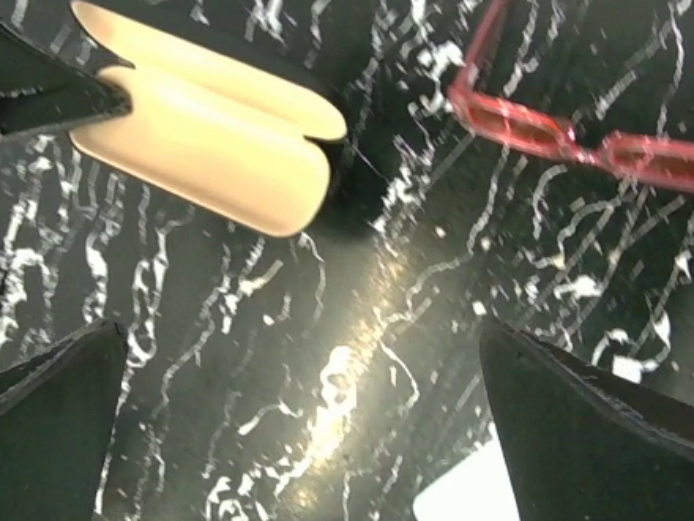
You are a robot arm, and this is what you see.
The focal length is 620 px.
Please tell me whether the surface at x=669, y=59 or the surface at x=320, y=218 is farther from the camera. -> the surface at x=320, y=218
Please tell me whether the surface at x=291, y=157 or the surface at x=579, y=442 is farther from the camera. -> the surface at x=291, y=157
Check whether the distance from the camera to the surface at x=500, y=171 exceeds 490 mm. -> no
Kindly provide the distance between the surface at x=320, y=218 and the surface at x=440, y=362. -> 115 mm
